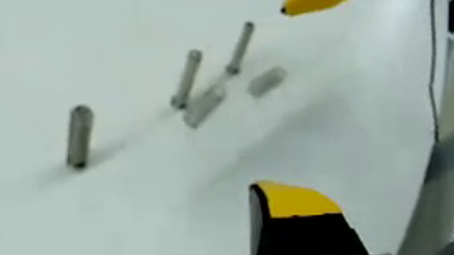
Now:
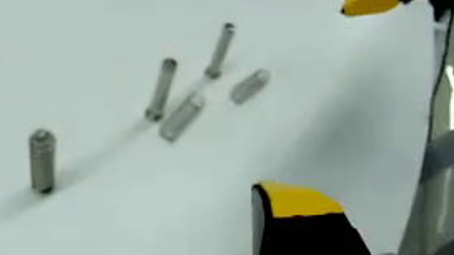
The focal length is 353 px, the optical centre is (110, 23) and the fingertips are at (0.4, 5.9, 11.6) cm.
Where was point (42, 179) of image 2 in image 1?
[77, 153]
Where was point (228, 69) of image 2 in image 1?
[247, 66]
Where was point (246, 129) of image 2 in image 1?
[263, 122]
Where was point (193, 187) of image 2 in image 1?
[213, 170]
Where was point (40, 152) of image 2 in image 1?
[79, 126]
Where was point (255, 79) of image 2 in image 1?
[272, 75]
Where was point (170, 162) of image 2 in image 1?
[193, 148]
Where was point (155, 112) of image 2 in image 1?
[180, 101]
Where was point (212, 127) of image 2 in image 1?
[232, 118]
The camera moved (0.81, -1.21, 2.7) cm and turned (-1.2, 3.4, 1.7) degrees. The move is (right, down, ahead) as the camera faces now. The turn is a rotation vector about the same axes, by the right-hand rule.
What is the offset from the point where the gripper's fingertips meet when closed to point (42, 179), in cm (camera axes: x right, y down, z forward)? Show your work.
In image 1: (77, 153)
Lens distortion: too large to triangulate
Depth by eye ~ 20.1 cm
Right of the camera ~ -4.2 cm
Down from the camera ~ 9.6 cm
From the fingertips = (right, down, depth) - fingertips = (-4.2, 9.6, 20.1) - (0.4, 5.9, 11.6) = (-4.6, 3.7, 8.5) cm
Is that point where the fingertips would close? no
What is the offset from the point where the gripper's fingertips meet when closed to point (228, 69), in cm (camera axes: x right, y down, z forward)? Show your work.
In image 1: (247, 66)
Lens distortion: small
Without the rotation = (247, 66) rotated by (1.2, -3.4, -1.7) degrees = (224, 54)
Parallax in y = 54 - 69 = -15 px
Pixels from centre = 54 - 23 = 31 px
Depth = (focal length * move down - pixels from centre * move ahead) / parallax = (353 * (-1.21) - 31 * 2.7) / (-15) = (-427.13 - 83.7) / (-15) = -510.83 / (-15) = 34.1 cm
Right of the camera ~ 11.9 cm
Down from the camera ~ 4.6 cm
From the fingertips = (right, down, depth) - fingertips = (11.9, 4.6, 34.1) - (0.4, 5.9, 11.6) = (11.5, -1.3, 22.5) cm
Is that point where the fingertips would close? no
